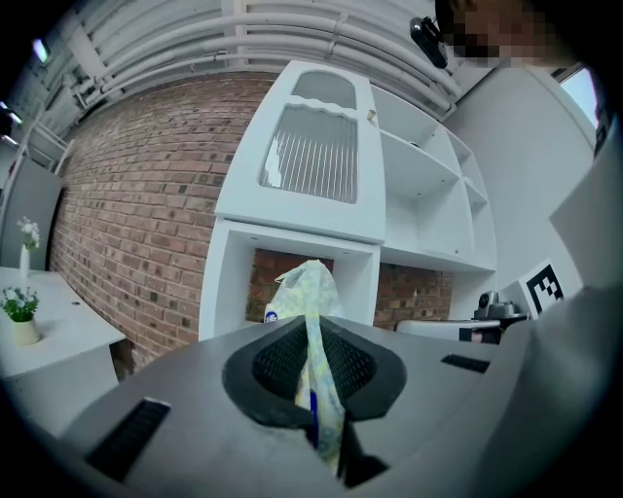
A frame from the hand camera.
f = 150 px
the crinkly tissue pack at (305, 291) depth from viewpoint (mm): 120
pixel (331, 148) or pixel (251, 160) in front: pixel (251, 160)
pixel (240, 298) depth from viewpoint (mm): 346
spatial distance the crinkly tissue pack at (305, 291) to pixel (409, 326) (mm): 113
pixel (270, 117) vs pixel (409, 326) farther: pixel (270, 117)
